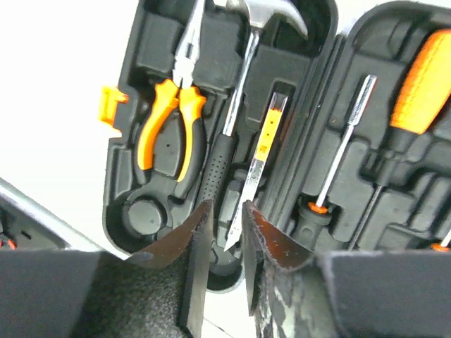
If I put my fingers on the left side of the fat orange handle at <425, 93>, from the camera's view, are they between the fat orange handle at <425, 93> and the thick orange handle at <166, 102>? Return JSON. -> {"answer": "yes"}
From which side should air be blown at the fat orange handle at <425, 93> to move it away from the photo's middle, left or right? Return JSON. -> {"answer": "left"}
